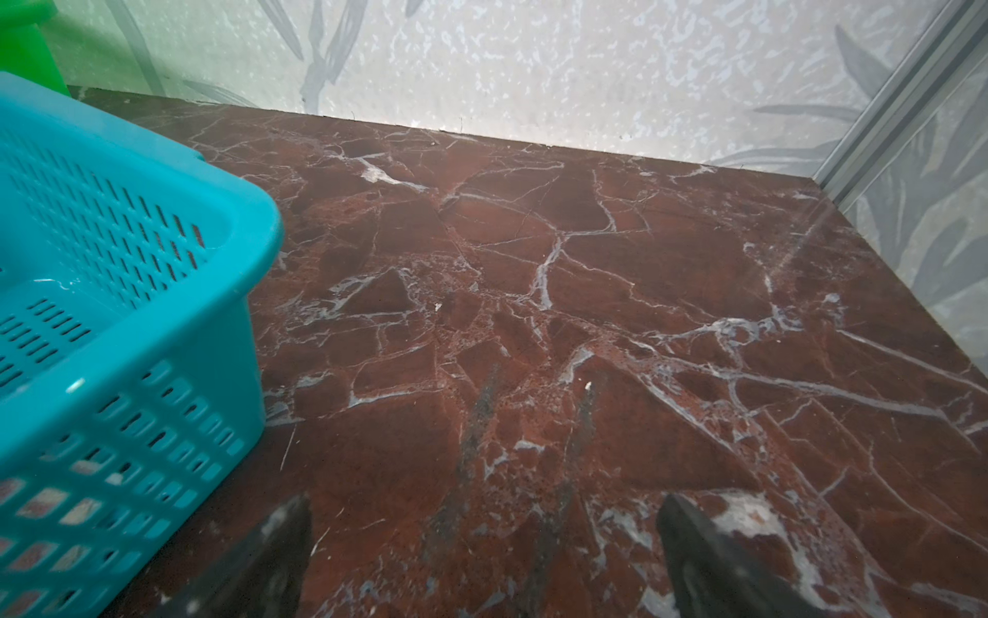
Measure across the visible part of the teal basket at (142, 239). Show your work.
Actual size ≈ 15.2 cm
Opposite edges: (141, 128), (141, 567)
Apparent size = 567 − 128 = 439 px
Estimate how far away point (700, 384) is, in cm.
19.8
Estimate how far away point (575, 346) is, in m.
0.21
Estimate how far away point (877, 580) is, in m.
0.14
